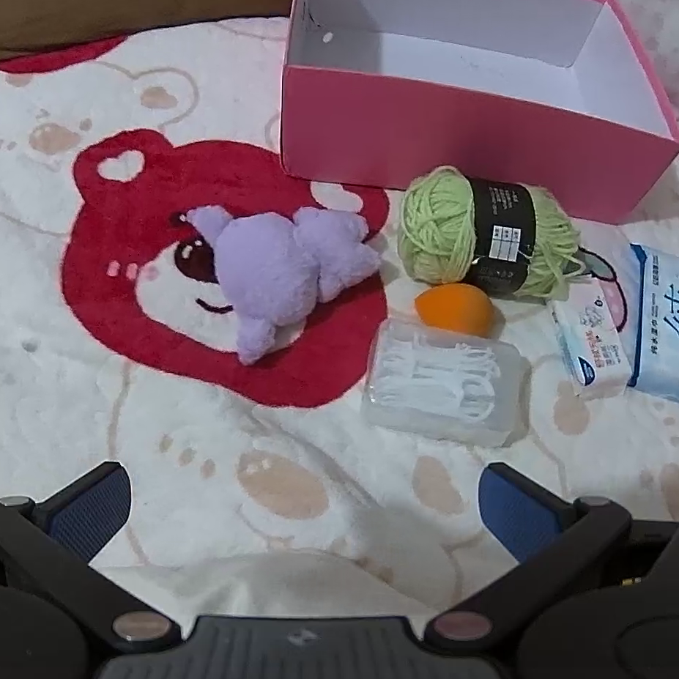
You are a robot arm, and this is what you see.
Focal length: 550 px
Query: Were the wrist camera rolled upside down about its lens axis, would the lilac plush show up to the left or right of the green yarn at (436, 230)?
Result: right
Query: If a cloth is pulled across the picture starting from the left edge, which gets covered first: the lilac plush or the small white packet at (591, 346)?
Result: the lilac plush
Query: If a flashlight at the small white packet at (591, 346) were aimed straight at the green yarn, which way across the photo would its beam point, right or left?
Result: left
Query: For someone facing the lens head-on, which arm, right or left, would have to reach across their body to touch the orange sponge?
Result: right
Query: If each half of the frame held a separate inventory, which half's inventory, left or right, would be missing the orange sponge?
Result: left
